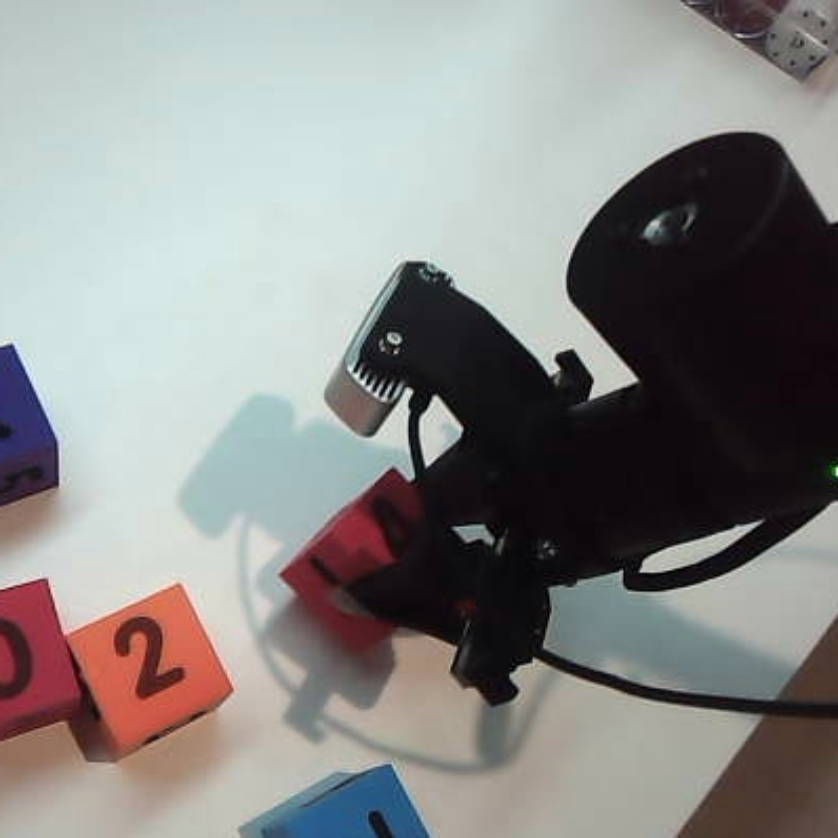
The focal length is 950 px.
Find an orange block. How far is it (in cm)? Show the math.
Pixel: (150, 668)
Opposite edges: (90, 698), (209, 640)
Size in the image = sqrt((209 - 90)^2 + (698 - 640)^2) = 132 px
Actual size: about 5.2 cm
Distance = focal length * actual size / size in the image = 950 * 5.2 / 132 = 37.4 cm
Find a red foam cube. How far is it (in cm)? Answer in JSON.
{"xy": [365, 535], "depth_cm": 39.0}
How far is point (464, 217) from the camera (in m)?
0.55
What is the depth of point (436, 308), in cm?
32.4
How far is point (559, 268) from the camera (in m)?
0.56
